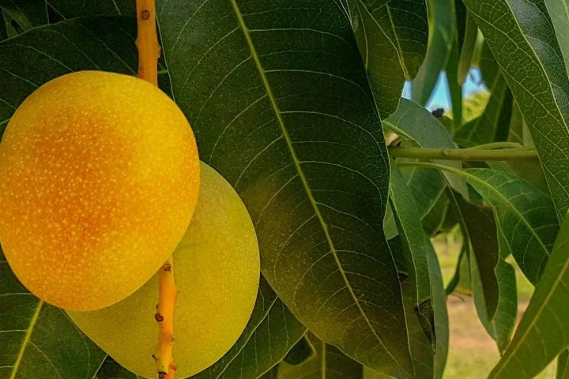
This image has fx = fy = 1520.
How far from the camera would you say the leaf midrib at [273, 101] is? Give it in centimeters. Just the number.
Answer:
64.7
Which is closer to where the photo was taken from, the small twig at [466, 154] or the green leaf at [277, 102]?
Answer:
green leaf
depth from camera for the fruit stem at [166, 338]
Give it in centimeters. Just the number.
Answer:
53.2
